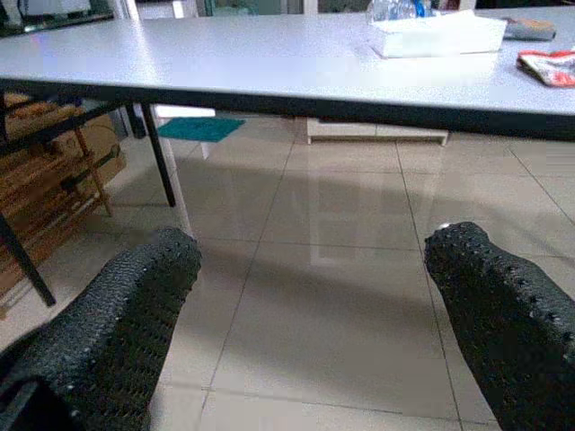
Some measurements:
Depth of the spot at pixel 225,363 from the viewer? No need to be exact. about 35 inches
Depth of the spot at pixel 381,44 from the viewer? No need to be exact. about 19 inches
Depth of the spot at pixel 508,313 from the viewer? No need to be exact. about 3 inches
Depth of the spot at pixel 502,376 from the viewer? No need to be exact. about 3 inches
